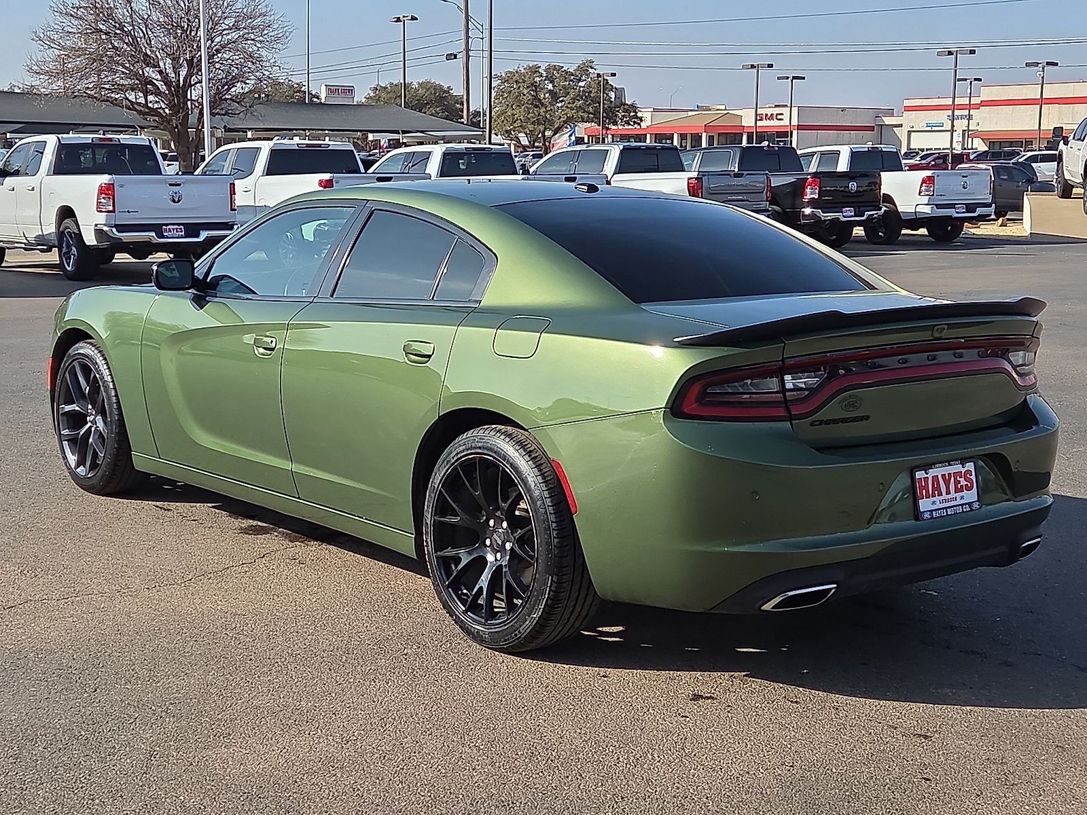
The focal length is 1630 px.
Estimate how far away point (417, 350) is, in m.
5.303
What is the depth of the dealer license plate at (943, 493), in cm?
485.3
